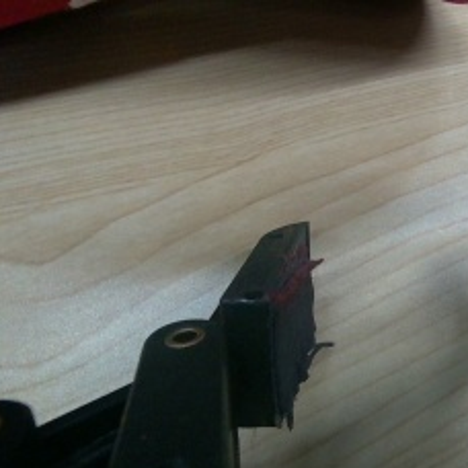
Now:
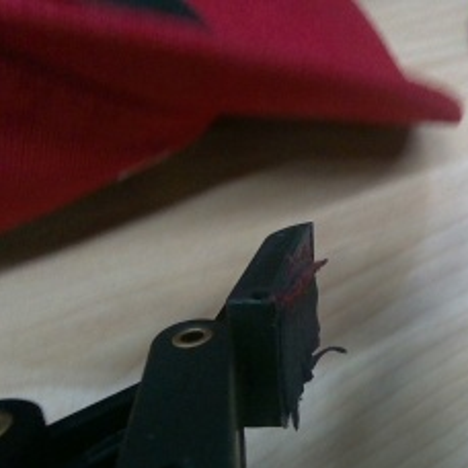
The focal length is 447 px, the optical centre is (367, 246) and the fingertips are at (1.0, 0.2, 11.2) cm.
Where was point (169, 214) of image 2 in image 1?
[138, 78]
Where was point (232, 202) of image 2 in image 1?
[215, 73]
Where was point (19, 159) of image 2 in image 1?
out of view
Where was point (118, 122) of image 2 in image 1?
out of view
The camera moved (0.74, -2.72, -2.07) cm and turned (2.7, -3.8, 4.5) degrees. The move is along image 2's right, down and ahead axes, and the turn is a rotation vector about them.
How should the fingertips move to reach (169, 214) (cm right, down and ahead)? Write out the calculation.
Same point in image 1: (138, 78)
Lens distortion: small
Corrected for the turn = (138, 78) rotated by (-2.7, 3.8, -4.5) degrees = (166, 123)
Shift in y = 123 - 214 = -91 px
Pixels from centre = 123 - 246 = -123 px
Depth = (focal length × move down - pixels from centre × move ahead) / shift = (447 × (-2.72) - (-123) × (-2.07)) / (-91) = (-1215.84 - 254.61) / (-91) = -1470.45 / (-91) = 16.2 cm
Right of the camera = (x - centre x) × depth / focal length = (169 - 367) × 16.2 / 447 = -7.2 cm
Down from the camera = (y - centre y) × depth / focal length = (214 - 246) × 16.2 / 447 = -1.2 cm
From the fingertips = (right, down, depth) - fingertips = (-7.2, -1.2, 16.2) - (1.0, 0.2, 11.2) = (-8.2, -1.4, 5.0) cm
Between the fingers? no
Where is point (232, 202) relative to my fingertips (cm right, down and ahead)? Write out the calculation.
Same point in image 1: (215, 73)
Lens distortion: small
Corrected for the turn = (215, 73) rotated by (-2.7, 3.8, -4.5) degrees = (238, 111)
Shift in y = 111 - 202 = -91 px
Pixels from centre = 111 - 246 = -135 px
Depth = (focal length × move down - pixels from centre × move ahead) / shift = (447 × (-2.72) - (-135) × (-2.07)) / (-91) = (-1215.84 - 279.45) / (-91) = -1495.29 / (-91) = 16.4 cm
Right of the camera = (x - centre x) × depth / focal length = (232 - 367) × 16.4 / 447 = -5.0 cm
Down from the camera = (y - centre y) × depth / focal length = (202 - 246) × 16.4 / 447 = -1.6 cm
From the fingertips = (right, down, depth) - fingertips = (-5.0, -1.6, 16.4) - (1.0, 0.2, 11.2) = (-6.0, -1.8, 5.2) cm
Between the fingers? no
